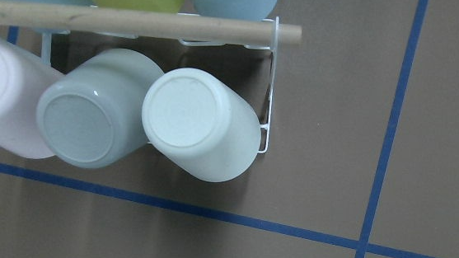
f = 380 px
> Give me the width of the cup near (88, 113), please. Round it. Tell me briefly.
The cup near (88, 113): about 0.07 meters.
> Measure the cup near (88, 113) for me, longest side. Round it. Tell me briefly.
I'd guess 0.10 meters.
